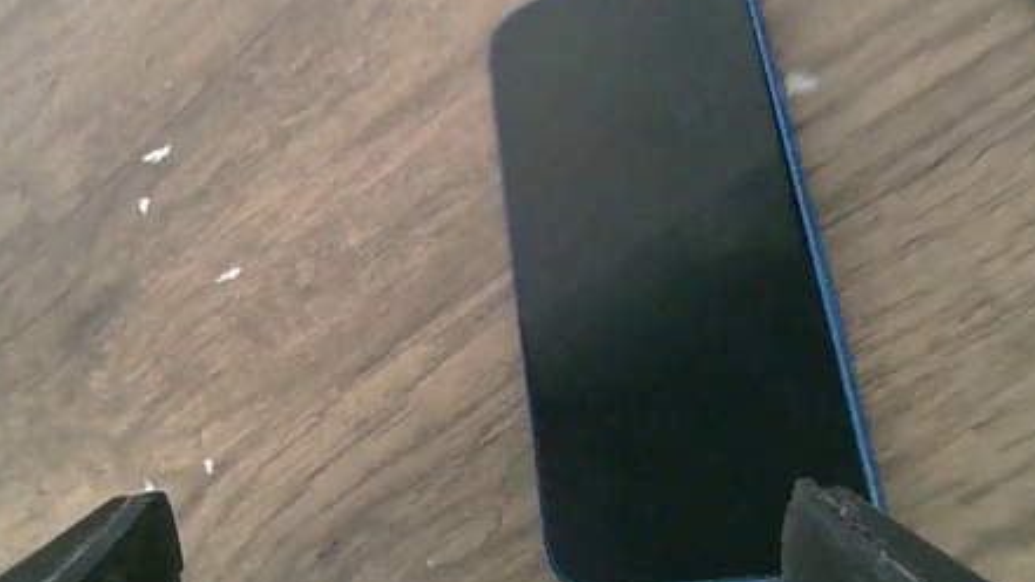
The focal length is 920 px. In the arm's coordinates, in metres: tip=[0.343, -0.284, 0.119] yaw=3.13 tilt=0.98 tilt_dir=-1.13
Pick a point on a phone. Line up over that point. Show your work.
Phone: pixel (691, 386)
Going straight down, the gripper lands at: (767, 572)
Gap right in the image ≈ -0.010 m
Gap up in the image ≈ 0.036 m
Image right, in the arm's axes = (cos(yaw), sin(yaw)) = (cos(3.13), sin(3.13)) = (-1.000, 0.012)
Image up, in the arm's axes = (-sin(yaw), cos(yaw)) = (-0.012, -1.000)
Move = gap right * image right + gap up * image up = -0.010 * (-1.000, 0.012) + 0.036 * (-0.012, -1.000) = (0.010, -0.036) m
Goal = tip + move = (0.343, -0.284) + (0.010, -0.036) = (0.353, -0.320) m
Length of the move = sqrt(0.010^2 + (-0.036)^2) = 0.037 m
Lined up to begin with (within 0.02 m)? 0.037 >= 0.02, so no
